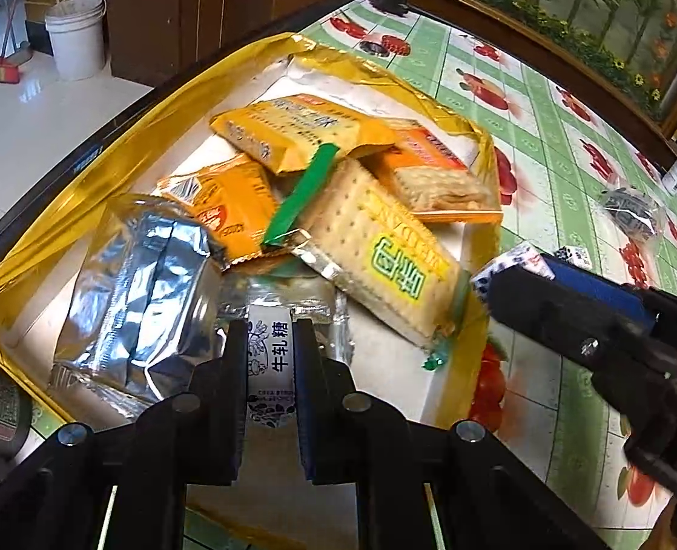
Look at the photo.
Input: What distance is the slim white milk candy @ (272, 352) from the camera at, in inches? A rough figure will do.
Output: Roughly 4 in from the viewpoint.
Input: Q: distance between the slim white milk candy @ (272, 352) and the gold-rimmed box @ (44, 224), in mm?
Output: Roughly 108 mm in a straight line.
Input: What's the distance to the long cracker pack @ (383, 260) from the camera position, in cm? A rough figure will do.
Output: Close to 16 cm.
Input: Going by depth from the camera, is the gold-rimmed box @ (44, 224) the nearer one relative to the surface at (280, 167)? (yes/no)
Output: Yes
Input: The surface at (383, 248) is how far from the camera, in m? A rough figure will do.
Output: Looks like 0.16 m.
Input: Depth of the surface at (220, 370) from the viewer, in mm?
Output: The camera is 93 mm from the surface at (220, 370).
